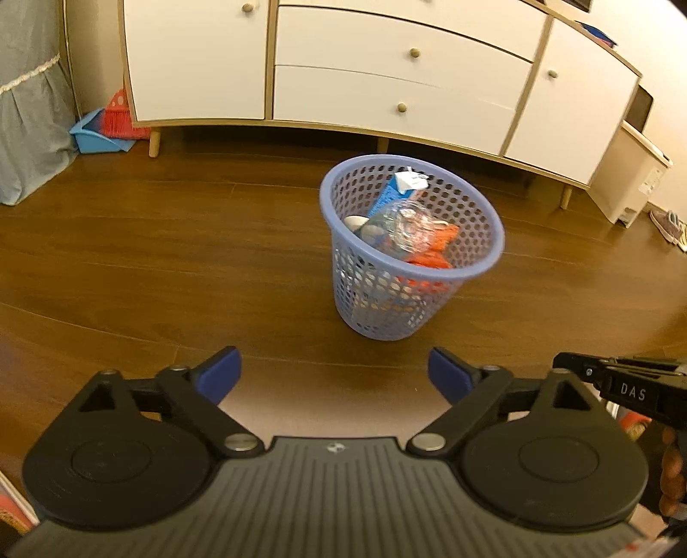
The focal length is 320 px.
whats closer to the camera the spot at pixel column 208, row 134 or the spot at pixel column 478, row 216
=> The spot at pixel column 478, row 216 is closer.
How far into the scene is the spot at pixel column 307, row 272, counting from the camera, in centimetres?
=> Somewhere near 56.0 centimeters.
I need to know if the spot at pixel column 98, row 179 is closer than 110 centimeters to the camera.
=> yes
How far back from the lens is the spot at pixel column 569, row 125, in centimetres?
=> Depth: 63.3 centimeters.
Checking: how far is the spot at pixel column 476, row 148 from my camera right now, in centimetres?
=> Roughly 73.1 centimeters from the viewpoint.
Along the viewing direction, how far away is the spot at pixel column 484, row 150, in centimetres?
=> That's 73.1 centimeters.
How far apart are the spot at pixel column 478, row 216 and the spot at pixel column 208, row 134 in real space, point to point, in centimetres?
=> I'd say 83.3 centimeters.
